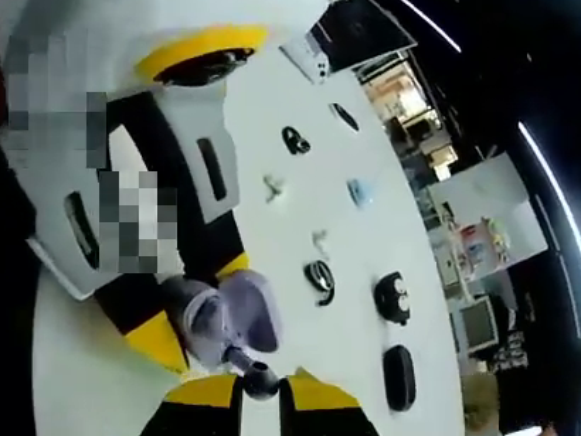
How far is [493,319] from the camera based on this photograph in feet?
6.438

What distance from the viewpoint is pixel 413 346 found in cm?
46.0

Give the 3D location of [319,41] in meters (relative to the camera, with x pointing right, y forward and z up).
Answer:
(0.087, 0.710, 0.479)

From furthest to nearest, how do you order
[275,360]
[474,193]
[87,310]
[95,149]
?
[474,193] → [275,360] → [87,310] → [95,149]

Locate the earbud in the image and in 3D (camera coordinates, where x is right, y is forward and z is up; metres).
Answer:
(257, 375), at (-0.013, 0.110, -0.065)

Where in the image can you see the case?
[231,314]

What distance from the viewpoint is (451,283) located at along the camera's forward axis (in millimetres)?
2522

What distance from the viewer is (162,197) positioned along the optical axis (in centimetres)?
10.6

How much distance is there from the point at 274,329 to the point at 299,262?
0.141m

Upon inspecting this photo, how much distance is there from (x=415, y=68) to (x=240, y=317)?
6.293 m

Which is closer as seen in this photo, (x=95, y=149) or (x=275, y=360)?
(x=95, y=149)

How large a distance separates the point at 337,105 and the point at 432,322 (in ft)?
1.858

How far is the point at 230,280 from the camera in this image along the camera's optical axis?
0.119 meters

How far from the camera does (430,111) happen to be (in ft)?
16.585

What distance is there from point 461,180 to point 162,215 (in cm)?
522.2

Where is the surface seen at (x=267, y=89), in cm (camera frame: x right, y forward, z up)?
(-2.9, 37.8, 17.4)

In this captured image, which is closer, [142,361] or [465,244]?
[142,361]

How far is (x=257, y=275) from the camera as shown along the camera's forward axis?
122mm

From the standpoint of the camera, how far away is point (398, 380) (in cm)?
31.5
